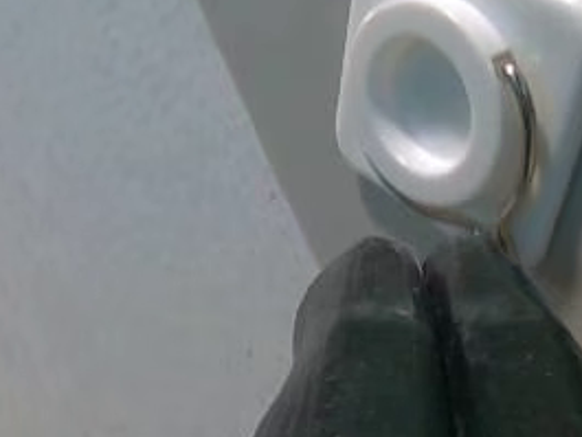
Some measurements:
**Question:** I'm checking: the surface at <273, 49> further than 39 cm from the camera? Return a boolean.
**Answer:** False

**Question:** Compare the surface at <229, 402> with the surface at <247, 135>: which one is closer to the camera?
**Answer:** The surface at <247, 135>

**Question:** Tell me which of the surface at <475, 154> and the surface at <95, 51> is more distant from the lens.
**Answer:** The surface at <95, 51>

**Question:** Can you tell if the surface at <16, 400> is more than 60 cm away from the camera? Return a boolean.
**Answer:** False

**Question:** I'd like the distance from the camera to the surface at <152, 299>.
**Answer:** Approx. 24.7 cm

